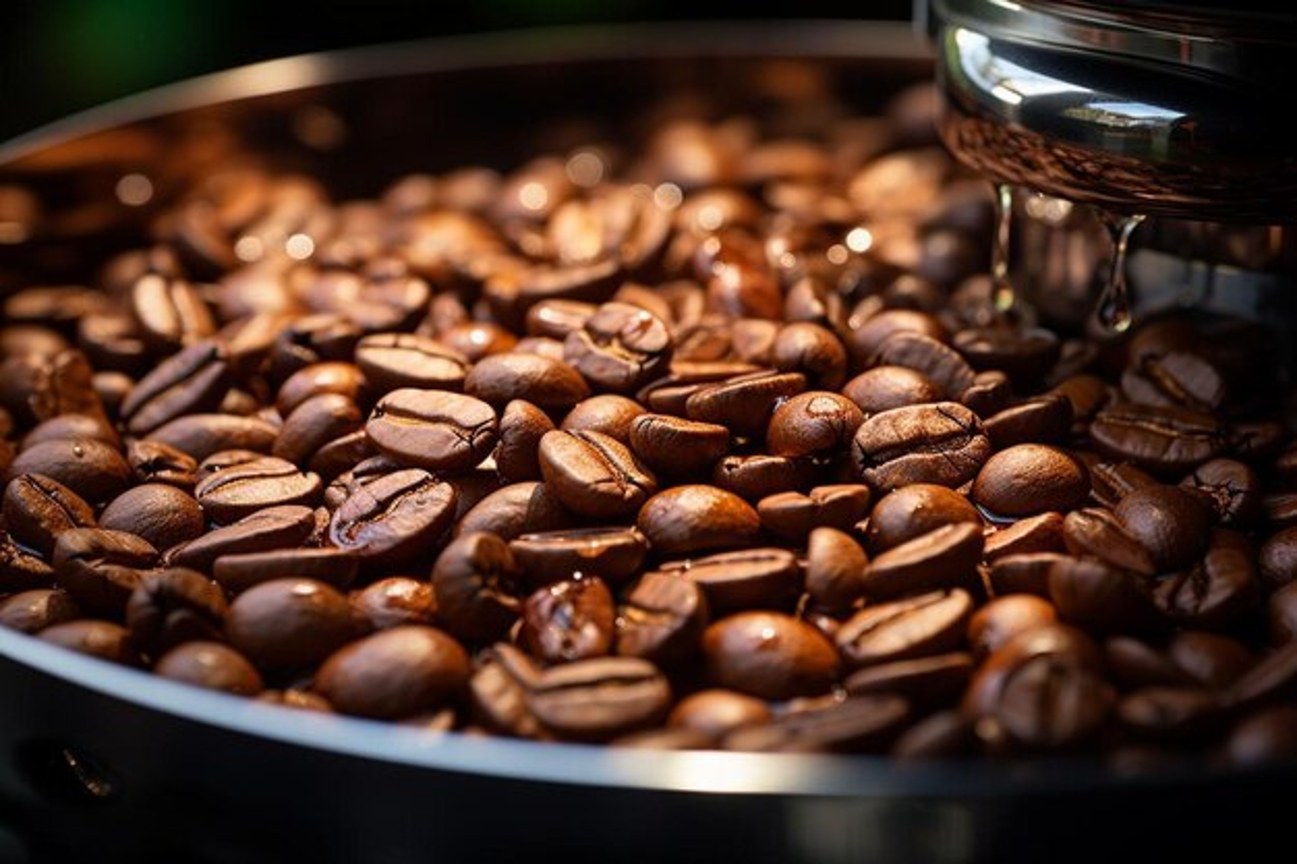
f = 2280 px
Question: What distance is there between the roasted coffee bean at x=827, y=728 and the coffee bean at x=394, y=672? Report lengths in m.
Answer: It comes to 0.031 m.

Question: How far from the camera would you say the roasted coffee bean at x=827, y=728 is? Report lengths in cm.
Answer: Close to 15.2 cm.

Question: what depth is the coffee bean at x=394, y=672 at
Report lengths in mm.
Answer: The coffee bean at x=394, y=672 sits about 160 mm away.

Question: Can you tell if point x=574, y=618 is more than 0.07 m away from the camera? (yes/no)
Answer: yes

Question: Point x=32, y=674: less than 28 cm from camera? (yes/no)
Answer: yes

